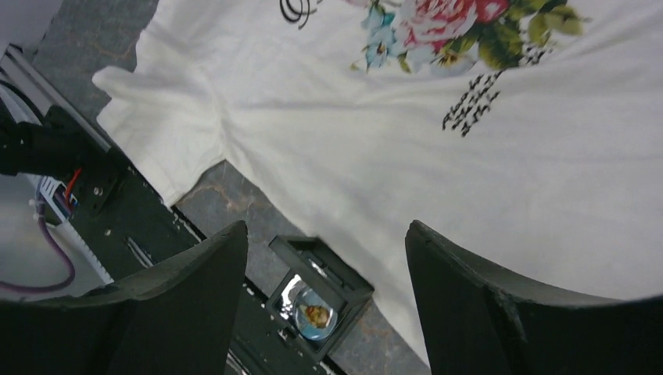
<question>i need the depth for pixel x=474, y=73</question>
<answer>268mm</answer>
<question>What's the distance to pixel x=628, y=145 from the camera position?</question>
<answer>223mm</answer>
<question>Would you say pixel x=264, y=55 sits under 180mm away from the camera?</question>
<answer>no</answer>
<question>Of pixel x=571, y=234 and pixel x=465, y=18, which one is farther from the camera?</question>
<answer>pixel x=465, y=18</answer>
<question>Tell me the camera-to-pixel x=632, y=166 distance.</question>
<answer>221mm</answer>
